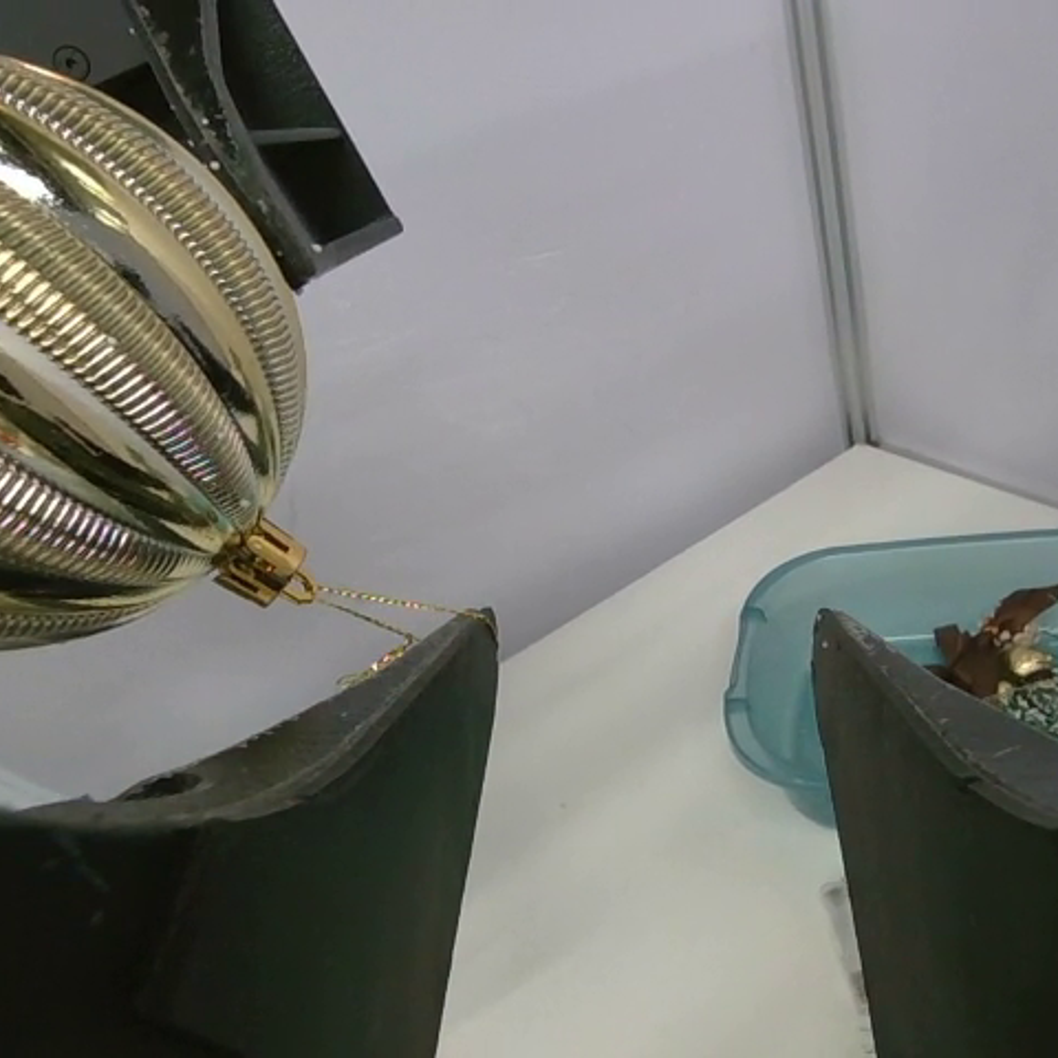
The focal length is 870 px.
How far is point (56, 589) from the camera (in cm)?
9.8
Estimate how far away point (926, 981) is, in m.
0.086
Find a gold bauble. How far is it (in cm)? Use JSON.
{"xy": [128, 375], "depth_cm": 9.4}
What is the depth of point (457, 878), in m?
0.119
